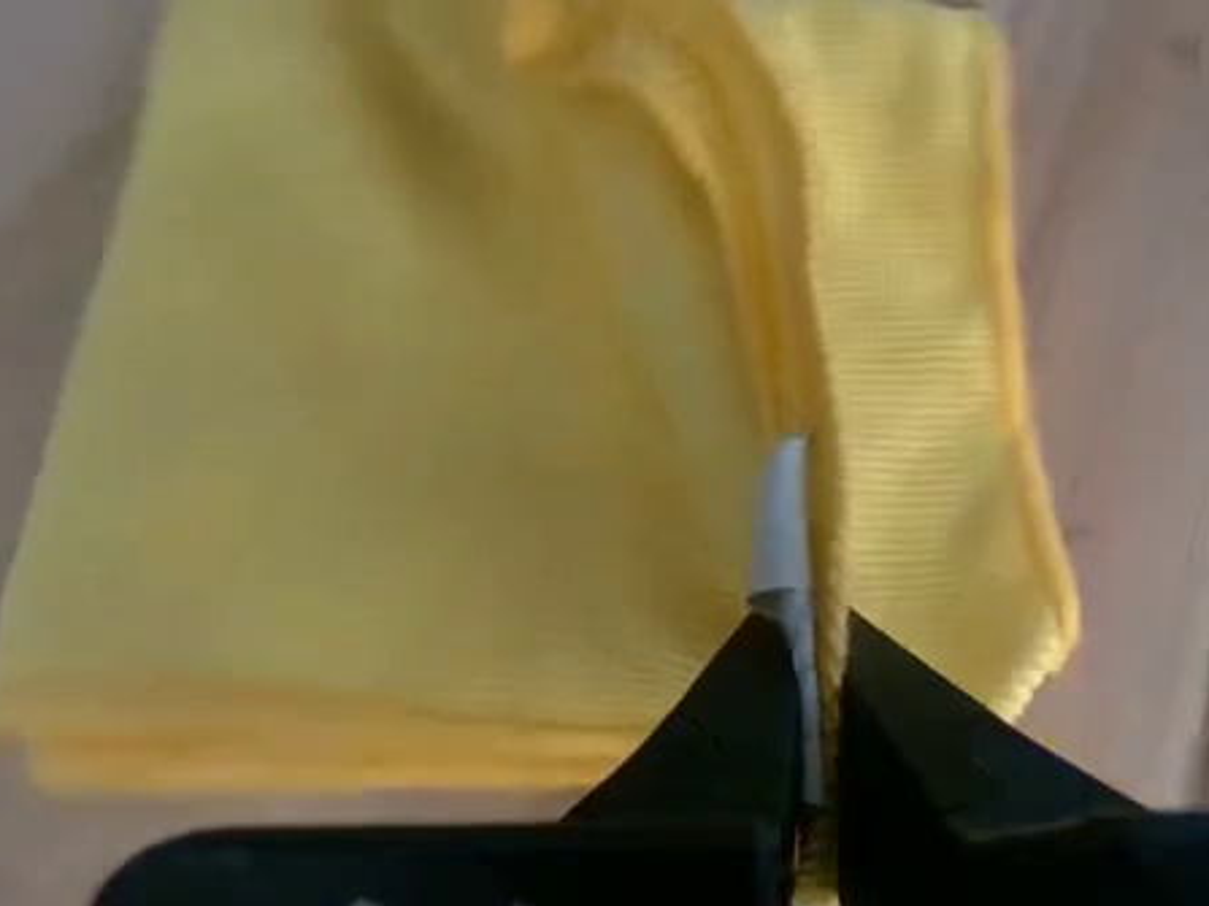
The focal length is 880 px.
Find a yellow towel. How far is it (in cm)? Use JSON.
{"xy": [550, 244], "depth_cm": 15.2}
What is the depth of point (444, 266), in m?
0.150
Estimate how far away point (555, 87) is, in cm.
15.9
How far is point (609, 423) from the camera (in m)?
0.143
